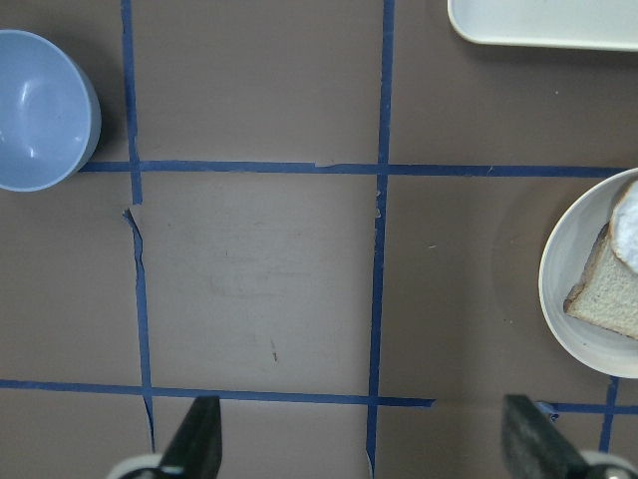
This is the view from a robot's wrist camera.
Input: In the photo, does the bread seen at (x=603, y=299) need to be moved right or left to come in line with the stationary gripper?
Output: left
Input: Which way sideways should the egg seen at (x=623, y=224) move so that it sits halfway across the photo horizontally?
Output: left
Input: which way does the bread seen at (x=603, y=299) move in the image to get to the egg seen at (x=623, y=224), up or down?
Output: up
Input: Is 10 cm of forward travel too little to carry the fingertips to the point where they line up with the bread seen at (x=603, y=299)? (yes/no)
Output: yes
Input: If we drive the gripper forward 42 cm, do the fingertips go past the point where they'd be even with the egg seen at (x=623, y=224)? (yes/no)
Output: yes
